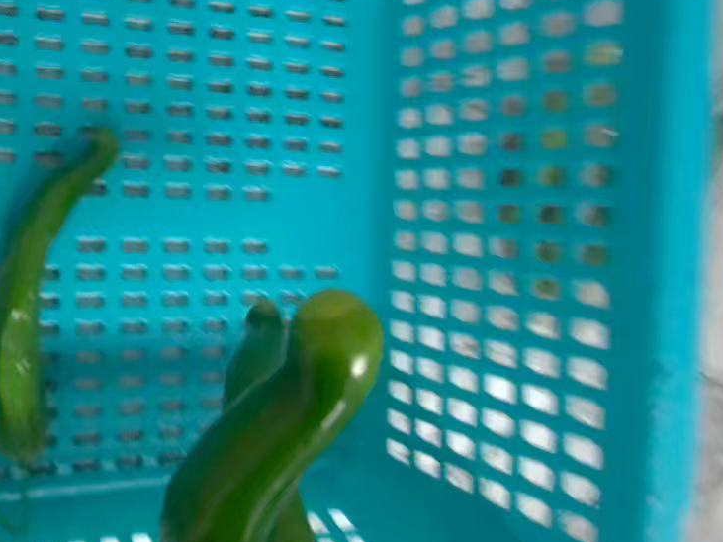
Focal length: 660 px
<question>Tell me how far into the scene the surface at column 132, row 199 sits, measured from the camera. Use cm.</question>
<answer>~21.4 cm</answer>
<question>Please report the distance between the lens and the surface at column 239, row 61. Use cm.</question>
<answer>~23.0 cm</answer>
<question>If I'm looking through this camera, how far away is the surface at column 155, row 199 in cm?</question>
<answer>~21.8 cm</answer>
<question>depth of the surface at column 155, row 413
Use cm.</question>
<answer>~22.7 cm</answer>
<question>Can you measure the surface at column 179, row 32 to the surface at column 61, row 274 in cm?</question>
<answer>~9.0 cm</answer>
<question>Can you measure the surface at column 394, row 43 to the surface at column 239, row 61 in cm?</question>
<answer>~6.1 cm</answer>
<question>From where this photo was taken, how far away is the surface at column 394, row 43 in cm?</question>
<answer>~25.7 cm</answer>
